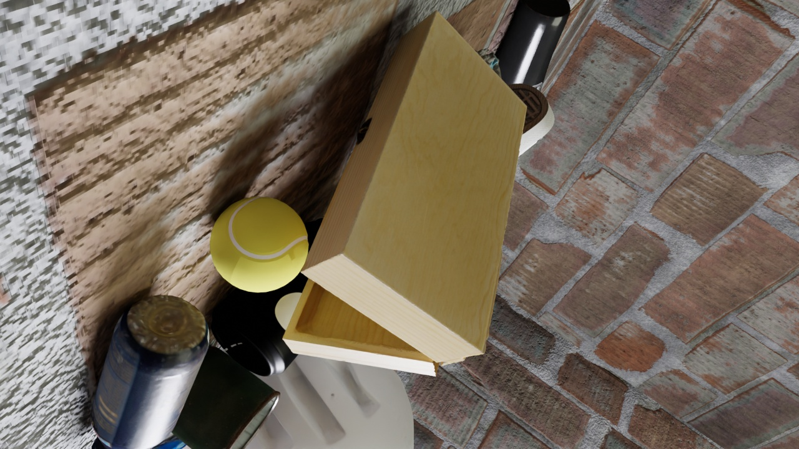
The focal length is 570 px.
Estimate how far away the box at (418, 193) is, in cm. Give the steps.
Edges: (439, 13), (342, 359)
True size: about 28.9 cm
Apparent size = sqrt((439 - 342)^2 + (359 - 13)^2) = 359 px
Distance = focal length * true size / apparent size = 570 * 28.9 / 359 = 45.9 cm
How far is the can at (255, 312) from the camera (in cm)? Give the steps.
Edges: (306, 222), (277, 373)
True size: about 14.2 cm
Apparent size = sqrt((306 - 277)^2 + (373 - 222)^2) = 154 px
Distance = focal length * true size / apparent size = 570 * 14.2 / 154 = 52.6 cm
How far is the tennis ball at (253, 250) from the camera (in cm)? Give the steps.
Edges: (209, 244), (308, 244)
True size: about 6.8 cm
Apparent size = 308 - 209 = 99 px
Distance = focal length * true size / apparent size = 570 * 6.8 / 99 = 39.2 cm
